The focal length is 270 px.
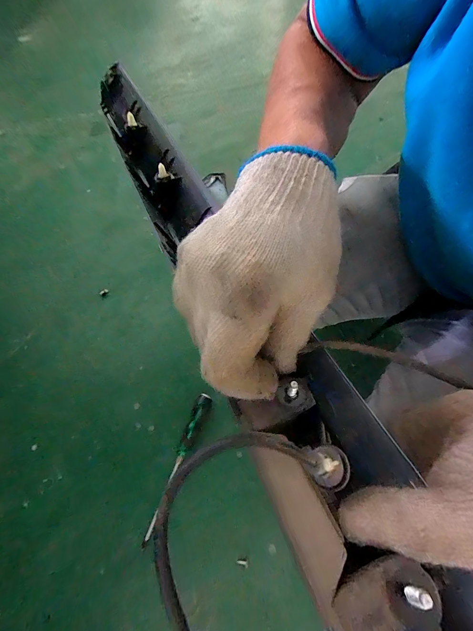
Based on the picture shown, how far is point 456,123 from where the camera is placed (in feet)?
0.554

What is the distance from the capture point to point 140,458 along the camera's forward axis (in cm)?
52.0

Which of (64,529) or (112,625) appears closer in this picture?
(112,625)

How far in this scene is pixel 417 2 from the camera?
0.563 ft

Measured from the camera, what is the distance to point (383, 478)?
153 mm

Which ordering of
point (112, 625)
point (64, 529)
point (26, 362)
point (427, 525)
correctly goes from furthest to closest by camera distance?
point (26, 362) → point (64, 529) → point (112, 625) → point (427, 525)

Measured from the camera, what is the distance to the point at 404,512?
12.7 centimetres

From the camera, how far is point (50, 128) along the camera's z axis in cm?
88.4

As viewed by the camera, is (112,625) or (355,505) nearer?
(355,505)

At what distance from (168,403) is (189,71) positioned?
117.6cm

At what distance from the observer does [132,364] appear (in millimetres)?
601

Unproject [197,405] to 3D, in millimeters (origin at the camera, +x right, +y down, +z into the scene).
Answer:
(-76, 176, 532)

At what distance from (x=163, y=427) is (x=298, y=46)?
1.909ft

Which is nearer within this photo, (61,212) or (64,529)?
(64,529)

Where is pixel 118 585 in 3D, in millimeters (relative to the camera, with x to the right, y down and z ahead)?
(-187, 430, 434)

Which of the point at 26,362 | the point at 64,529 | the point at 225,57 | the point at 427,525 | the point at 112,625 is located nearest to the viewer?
the point at 427,525

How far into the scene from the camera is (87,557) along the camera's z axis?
17.96 inches

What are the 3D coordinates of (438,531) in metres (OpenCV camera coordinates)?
(0.088, 0.093, 0.118)

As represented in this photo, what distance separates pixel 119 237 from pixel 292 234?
0.720m

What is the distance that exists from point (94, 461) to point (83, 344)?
0.795ft

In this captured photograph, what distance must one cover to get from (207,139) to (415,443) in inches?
40.72

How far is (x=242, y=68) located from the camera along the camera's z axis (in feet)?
3.665

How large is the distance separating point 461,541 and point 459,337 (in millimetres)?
243
